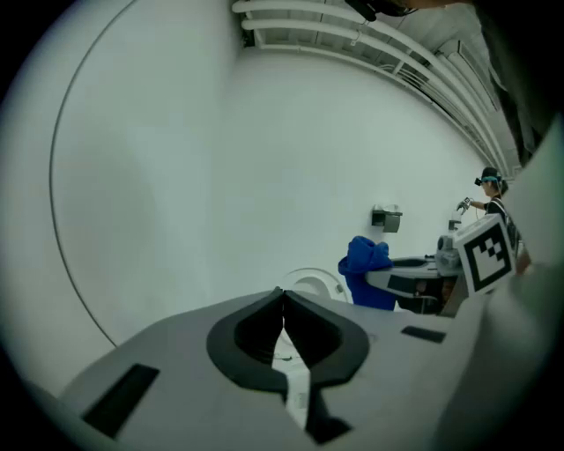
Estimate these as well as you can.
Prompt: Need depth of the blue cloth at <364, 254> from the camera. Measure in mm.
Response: 164 mm.

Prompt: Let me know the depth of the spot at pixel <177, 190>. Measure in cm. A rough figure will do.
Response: 47 cm.

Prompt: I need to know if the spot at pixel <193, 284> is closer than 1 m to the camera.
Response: Yep.

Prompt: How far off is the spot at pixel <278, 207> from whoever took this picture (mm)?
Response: 747 mm.

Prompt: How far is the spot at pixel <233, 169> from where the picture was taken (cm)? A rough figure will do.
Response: 72 cm.

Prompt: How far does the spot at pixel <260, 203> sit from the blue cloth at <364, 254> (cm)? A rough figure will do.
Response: 64 cm.

